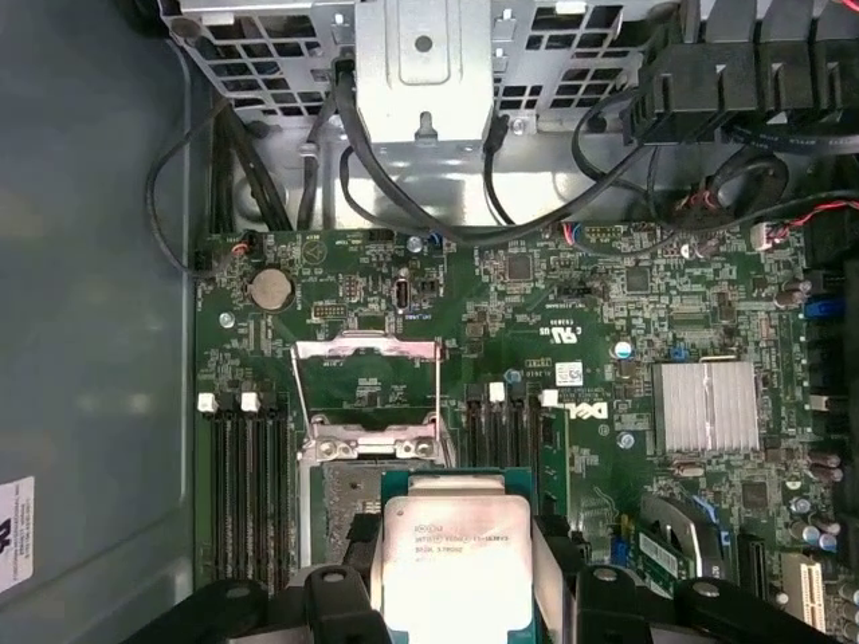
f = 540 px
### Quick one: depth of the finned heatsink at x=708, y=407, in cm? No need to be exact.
approximately 25cm

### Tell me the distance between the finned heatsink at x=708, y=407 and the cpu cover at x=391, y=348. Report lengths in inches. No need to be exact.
approximately 6in

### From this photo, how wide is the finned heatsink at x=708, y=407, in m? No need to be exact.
approximately 0.05m

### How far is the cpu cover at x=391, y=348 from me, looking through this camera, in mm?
approximately 258mm

